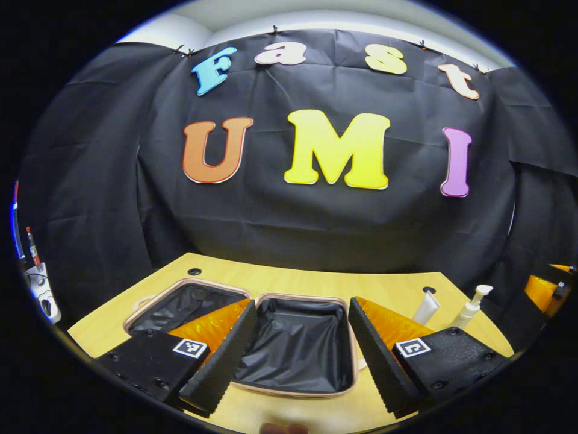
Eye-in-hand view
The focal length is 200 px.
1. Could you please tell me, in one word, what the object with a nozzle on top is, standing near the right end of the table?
Bottle
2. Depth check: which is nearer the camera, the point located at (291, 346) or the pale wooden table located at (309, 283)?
the point located at (291, 346)
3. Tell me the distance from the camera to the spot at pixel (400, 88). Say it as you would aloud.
forty-five centimetres
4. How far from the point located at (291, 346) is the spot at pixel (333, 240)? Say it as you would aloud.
forty-one centimetres
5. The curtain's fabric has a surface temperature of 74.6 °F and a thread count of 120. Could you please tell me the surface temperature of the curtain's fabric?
74.6 °F
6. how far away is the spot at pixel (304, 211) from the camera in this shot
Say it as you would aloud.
sixty-one centimetres
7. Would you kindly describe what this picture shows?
A fisheye view shows a two-jawed gripper over a pale wooden table with an open, black-lined case and some bottles, in front of a black curtain with colourful letters spelling "Fast UMI".
